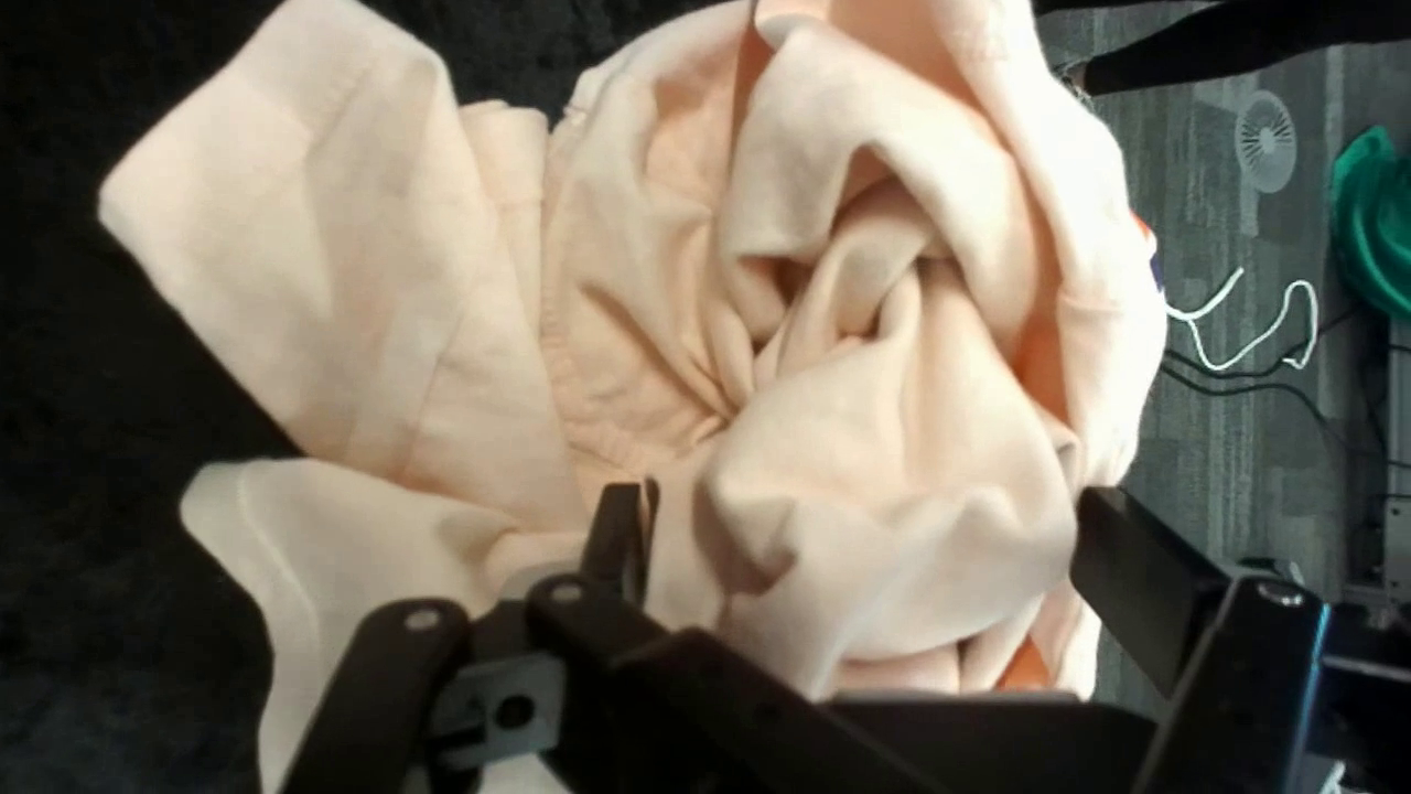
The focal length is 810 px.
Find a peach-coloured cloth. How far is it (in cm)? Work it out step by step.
Location: (776, 293)
Opposite edges: (255, 397), (1157, 292)
Span in the image = √((1157 − 255)² + (397 − 292)²) = 908 px
Actual span ≈ 17.5 cm
Distance from the camera = focal length × actual span ÷ span in the image = 810 × 17.5 ÷ 908 = 15.6 cm
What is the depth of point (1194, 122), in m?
1.416
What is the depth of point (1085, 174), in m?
0.151
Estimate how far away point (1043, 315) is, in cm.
15.6
